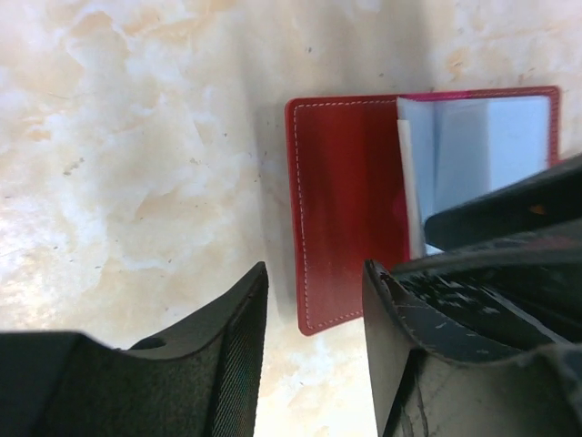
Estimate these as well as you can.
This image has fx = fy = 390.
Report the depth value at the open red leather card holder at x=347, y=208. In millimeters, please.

184

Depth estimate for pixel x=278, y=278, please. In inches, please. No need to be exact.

7

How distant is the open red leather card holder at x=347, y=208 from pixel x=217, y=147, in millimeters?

65

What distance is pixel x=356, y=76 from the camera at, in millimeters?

177

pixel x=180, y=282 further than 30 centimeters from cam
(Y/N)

N

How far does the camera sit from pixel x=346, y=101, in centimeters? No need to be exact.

18

